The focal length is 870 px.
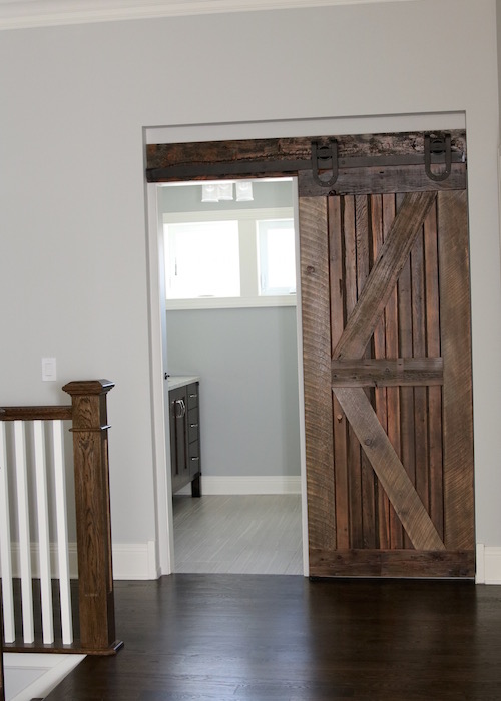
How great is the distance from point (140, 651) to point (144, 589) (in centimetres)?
85

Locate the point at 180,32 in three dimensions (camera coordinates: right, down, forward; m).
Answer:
(-0.35, -1.61, 4.40)

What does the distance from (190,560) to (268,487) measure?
1917 millimetres

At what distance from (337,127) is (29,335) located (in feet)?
6.31

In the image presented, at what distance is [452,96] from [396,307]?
3.47 ft

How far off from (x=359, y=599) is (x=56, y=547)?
164 cm

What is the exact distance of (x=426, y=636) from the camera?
3.50 m

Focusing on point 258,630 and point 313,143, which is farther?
point 313,143

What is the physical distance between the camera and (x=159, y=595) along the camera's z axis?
13.8 ft

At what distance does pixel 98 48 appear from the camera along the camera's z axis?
446 cm

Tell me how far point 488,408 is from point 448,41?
70.5 inches

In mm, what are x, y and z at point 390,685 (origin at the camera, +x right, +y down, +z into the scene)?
(489, 1173, 3047)

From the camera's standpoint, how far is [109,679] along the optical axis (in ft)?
10.5

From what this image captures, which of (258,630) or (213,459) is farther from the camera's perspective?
(213,459)

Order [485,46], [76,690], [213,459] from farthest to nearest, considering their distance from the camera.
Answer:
[213,459], [485,46], [76,690]

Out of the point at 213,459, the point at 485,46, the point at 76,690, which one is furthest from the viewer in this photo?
the point at 213,459

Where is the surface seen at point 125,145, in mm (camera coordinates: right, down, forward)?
(-640, -1052, 4469)

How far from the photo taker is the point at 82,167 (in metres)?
4.51

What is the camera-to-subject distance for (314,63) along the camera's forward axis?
4.32 m

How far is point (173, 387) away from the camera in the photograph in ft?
19.5

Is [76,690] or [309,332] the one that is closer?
[76,690]

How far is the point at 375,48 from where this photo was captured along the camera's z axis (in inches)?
168

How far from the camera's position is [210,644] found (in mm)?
3510
